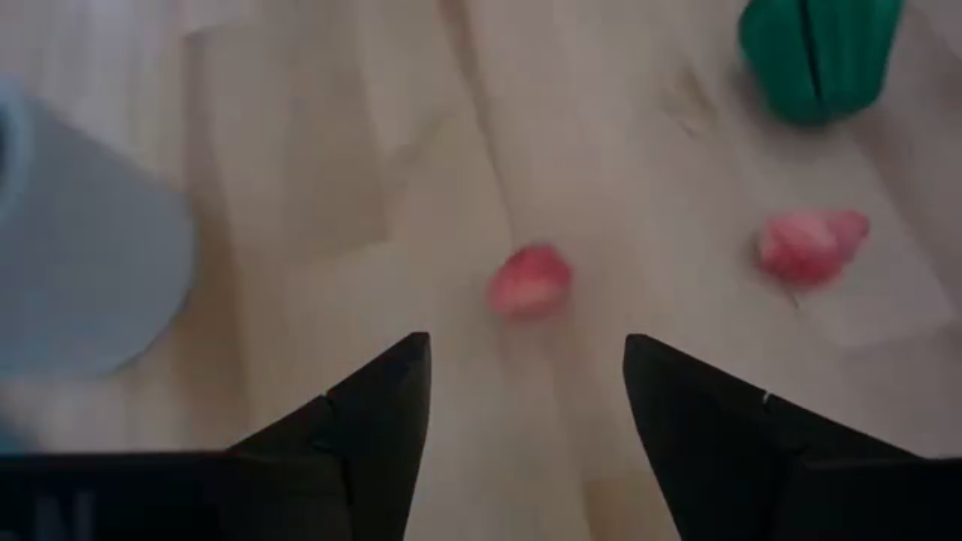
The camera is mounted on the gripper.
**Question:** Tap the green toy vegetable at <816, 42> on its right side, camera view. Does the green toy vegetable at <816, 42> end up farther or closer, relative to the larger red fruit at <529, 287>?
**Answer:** closer

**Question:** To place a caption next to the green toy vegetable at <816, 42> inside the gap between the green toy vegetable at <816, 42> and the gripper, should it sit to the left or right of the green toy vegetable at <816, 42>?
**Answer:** left

